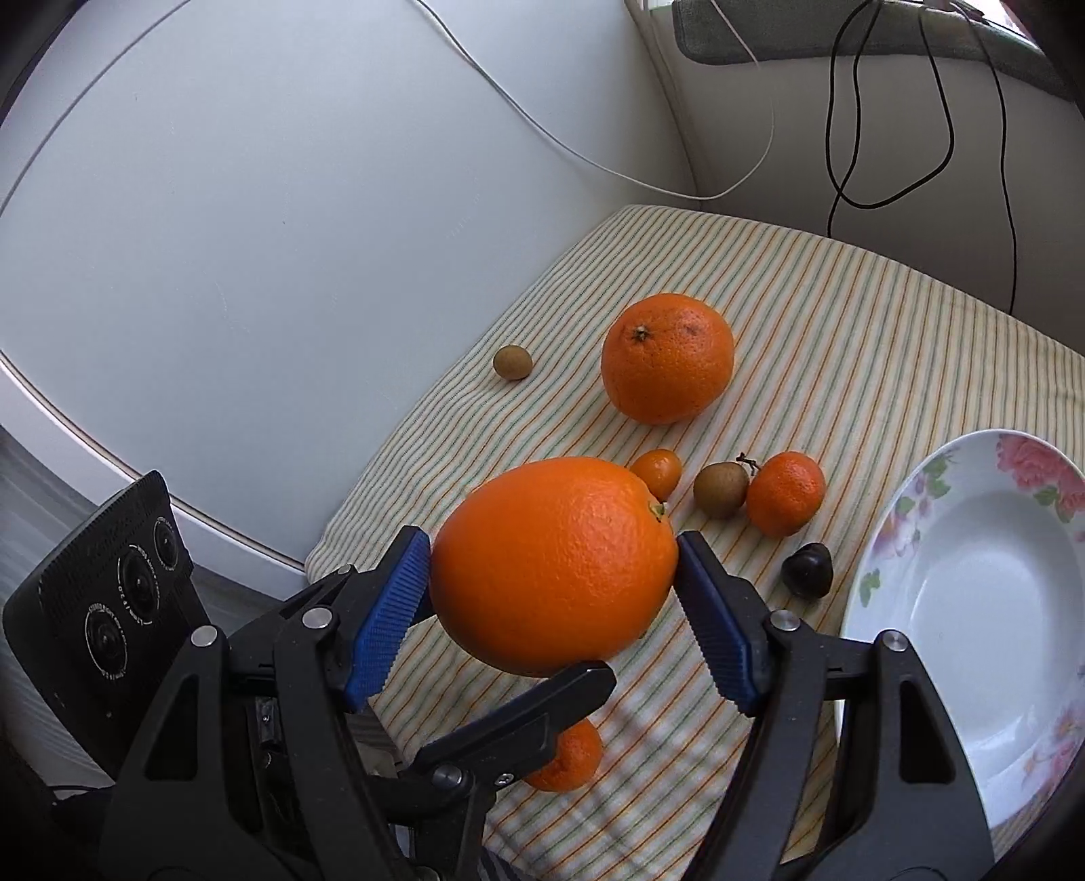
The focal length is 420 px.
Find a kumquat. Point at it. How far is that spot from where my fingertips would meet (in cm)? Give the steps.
Where the fingertips would meet: pixel (548, 543), depth ≈ 12.9 cm
Kumquat: pixel (658, 472), depth ≈ 19.2 cm
Ahead = object depth - fingertip depth = 19.2 - 12.9 = 6.3 cm
Right of the fingertips ≈ 5.2 cm
Down from the fingertips ≈ -1.6 cm
Total distance = sqrt(ahead^2 + right^2 + down^2) = sqrt(6.3^2 + 5.2^2 + (-1.6)^2) = 8.3 cm
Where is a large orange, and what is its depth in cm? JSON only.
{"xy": [551, 563], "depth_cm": 9.5}
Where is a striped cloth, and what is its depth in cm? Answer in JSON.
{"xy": [848, 338], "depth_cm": 19.4}
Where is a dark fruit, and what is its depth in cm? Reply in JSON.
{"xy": [807, 569], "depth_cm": 13.5}
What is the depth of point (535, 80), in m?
0.265
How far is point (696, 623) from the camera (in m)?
0.090
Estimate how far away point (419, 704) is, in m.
0.187
